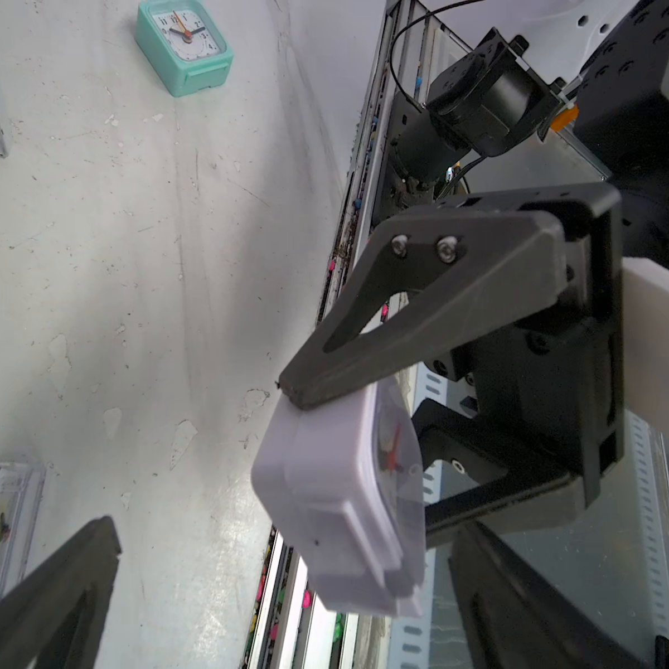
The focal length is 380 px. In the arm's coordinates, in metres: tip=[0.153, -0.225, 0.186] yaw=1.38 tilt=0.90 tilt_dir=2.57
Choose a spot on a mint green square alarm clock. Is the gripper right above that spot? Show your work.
Mint green square alarm clock: pixel (182, 43)
Going straight down, the gripper lands at: (291, 542)
Gap right in the image ≈ -0.035 m
Gap up in the image ≈ 0.339 m
Image right, in the arm's axes = (cos(yaw), sin(yaw)) = (cos(1.38), sin(1.38)) = (0.190, 0.982)
Image up, in the arm's axes = (-sin(yaw), cos(yaw)) = (-0.982, 0.190)
Move = gap right * image right + gap up * image up = -0.035 * (0.190, 0.982) + 0.339 * (-0.982, 0.190) = (-0.340, 0.030) m
Goal = tip + move = (0.153, -0.225) + (-0.340, 0.030) = (-0.187, -0.195) m
Length of the move = sqrt((-0.340)^2 + 0.030^2) = 0.341 m
Lined up (within 0.02 m)? 0.341 >= 0.02, so no
